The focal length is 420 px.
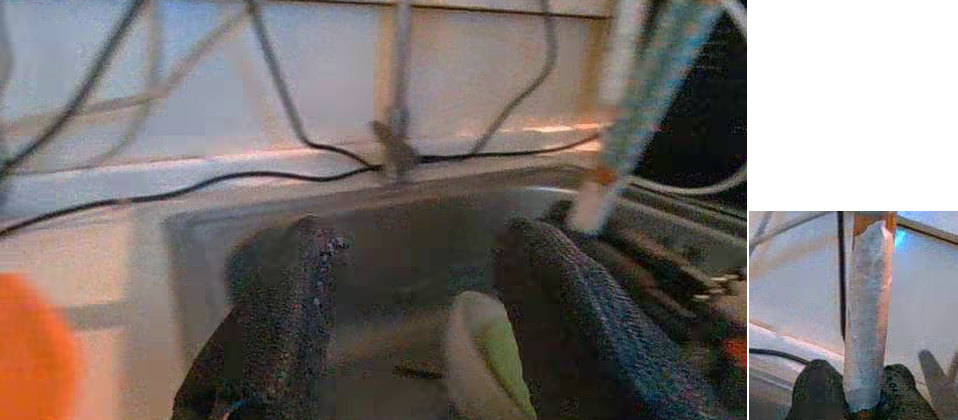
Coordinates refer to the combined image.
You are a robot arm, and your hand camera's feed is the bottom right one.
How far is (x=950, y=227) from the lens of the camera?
44.3 cm

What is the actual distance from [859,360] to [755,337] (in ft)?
1.362

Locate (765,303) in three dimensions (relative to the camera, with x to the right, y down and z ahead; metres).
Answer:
(-0.103, -0.014, 0.486)

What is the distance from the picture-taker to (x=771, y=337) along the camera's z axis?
48.3cm

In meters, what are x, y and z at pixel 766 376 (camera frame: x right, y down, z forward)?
(-0.088, 0.062, 0.417)

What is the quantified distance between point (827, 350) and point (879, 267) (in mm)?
405

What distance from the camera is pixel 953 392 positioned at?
0.384 m

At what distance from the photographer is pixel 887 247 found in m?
0.083

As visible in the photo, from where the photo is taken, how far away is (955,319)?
460 mm

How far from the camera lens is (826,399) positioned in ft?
0.255

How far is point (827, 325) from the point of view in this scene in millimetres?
480

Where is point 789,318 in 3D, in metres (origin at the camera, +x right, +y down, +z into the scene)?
(-0.075, 0.003, 0.485)

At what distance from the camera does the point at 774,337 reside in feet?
1.585

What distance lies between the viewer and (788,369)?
464 mm

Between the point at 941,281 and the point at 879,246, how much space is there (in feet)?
1.278
